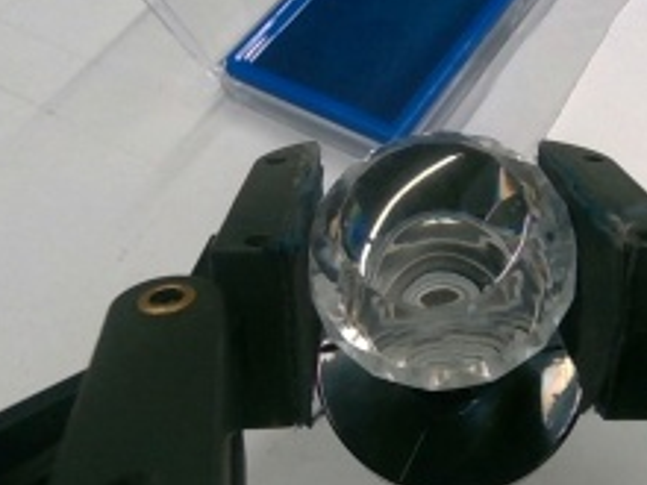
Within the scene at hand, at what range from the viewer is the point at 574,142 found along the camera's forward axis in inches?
8.37

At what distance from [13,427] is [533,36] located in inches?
8.89

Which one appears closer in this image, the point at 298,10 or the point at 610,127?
the point at 610,127

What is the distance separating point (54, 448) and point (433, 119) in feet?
0.571

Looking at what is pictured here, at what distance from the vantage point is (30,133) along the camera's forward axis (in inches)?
11.09

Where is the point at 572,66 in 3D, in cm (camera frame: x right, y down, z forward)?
(9.3, -6.6, 22.9)

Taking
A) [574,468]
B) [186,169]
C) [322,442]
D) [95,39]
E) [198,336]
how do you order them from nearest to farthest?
[198,336] → [574,468] → [322,442] → [186,169] → [95,39]

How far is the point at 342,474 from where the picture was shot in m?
0.180

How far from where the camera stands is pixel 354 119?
22.2 cm

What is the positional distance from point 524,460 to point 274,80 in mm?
178

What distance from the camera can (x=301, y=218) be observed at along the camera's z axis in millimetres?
91

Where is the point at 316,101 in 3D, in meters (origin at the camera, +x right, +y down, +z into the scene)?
(-0.002, -0.051, 0.231)

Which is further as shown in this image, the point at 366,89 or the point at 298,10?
the point at 298,10

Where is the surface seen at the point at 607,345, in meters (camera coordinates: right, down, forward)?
(0.038, 0.014, 0.082)

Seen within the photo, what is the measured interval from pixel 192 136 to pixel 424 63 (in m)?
0.095

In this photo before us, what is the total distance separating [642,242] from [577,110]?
16.0 centimetres

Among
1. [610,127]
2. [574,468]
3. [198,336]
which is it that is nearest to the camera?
[198,336]

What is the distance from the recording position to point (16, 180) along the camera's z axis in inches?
10.61

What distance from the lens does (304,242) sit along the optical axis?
9.0cm

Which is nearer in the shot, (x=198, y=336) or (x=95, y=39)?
(x=198, y=336)

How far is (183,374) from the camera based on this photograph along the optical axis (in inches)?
2.67

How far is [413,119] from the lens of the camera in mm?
216

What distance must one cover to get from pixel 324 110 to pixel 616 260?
0.532 ft
